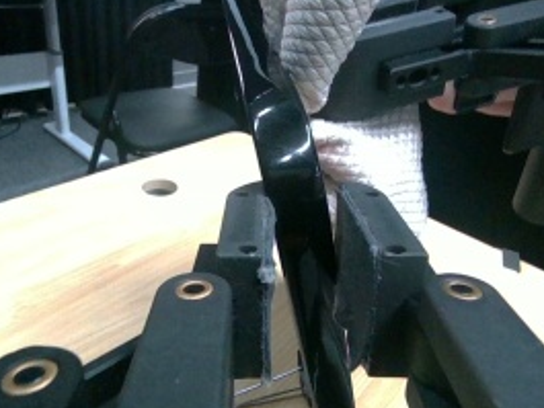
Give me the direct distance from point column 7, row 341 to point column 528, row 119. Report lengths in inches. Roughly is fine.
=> 16 in.
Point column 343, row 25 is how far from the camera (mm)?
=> 99 mm.
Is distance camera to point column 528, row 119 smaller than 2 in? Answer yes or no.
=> No.
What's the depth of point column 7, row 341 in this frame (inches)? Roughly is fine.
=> 14 in.
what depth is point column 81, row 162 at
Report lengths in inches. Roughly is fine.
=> 72 in.
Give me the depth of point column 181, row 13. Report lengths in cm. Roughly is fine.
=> 103 cm.
